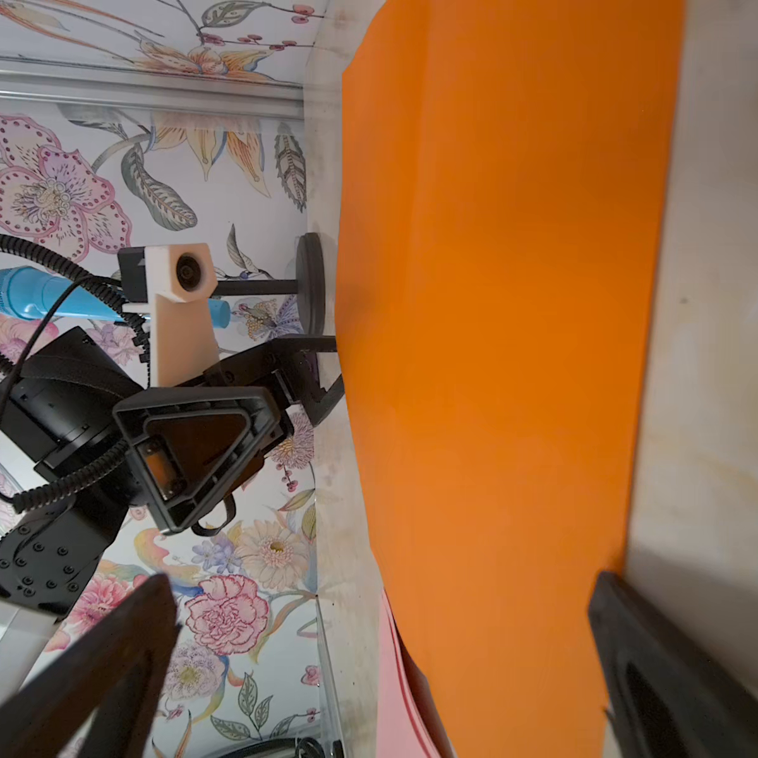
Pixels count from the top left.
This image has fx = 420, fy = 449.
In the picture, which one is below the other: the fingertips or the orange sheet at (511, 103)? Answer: In the picture, the fingertips are below the orange sheet at (511, 103).
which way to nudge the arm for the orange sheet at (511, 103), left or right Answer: The answer is right.
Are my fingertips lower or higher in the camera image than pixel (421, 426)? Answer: In the camera image, the fingertips appear lower than pixel (421, 426).
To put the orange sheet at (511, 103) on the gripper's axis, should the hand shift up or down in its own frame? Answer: You'd move up.
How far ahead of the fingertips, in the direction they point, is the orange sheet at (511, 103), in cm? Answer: Approximately 6.4 cm.
